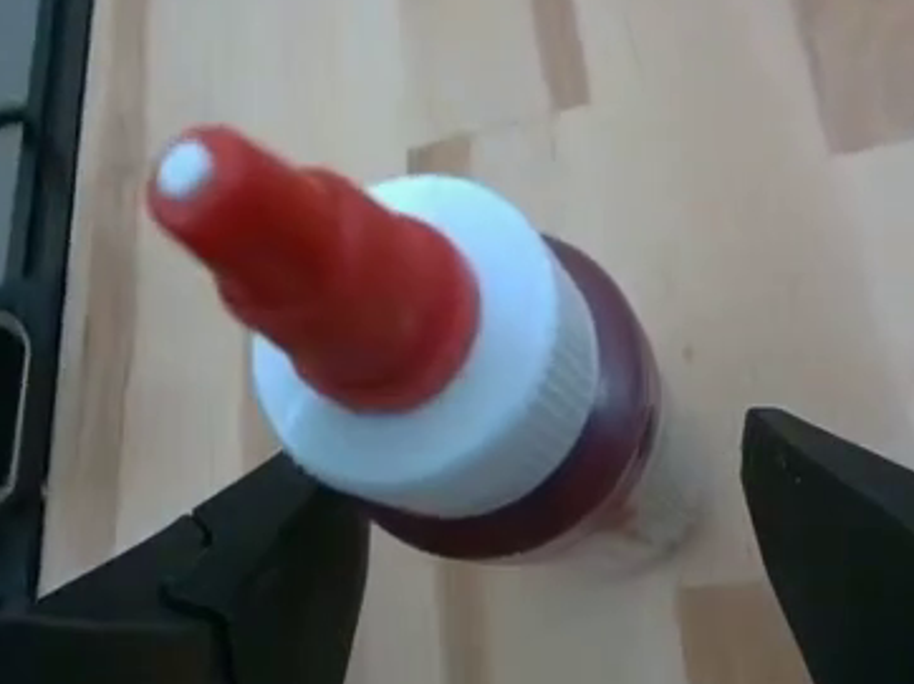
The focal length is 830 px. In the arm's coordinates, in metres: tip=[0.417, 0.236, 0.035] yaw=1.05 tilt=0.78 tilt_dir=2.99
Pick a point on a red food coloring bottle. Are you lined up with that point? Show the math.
Red food coloring bottle: pixel (433, 379)
Spot straight below the gripper: (563, 438)
Error right in the image ~ 0.001 m
Error up in the image ~ -0.004 m
Image right, in the arm's axes = (cos(yaw), sin(yaw)) = (cos(1.05), sin(1.05)) = (0.498, 0.867)
Image up, in the arm's axes = (-sin(yaw), cos(yaw)) = (-0.867, 0.498)
Move = error right * image right + error up * image up = 0.001 * (0.498, 0.867) + (-0.004) * (-0.867, 0.498) = (0.004, -0.001) m
Target = tip + move = (0.417, 0.236) + (0.004, -0.001) = (0.421, 0.235) m
Length of the move = sqrt(0.004**2 + (-0.001)**2) = 0.004 m
Lined up (within 0.02 m)? 0.004 < 0.02, so yes
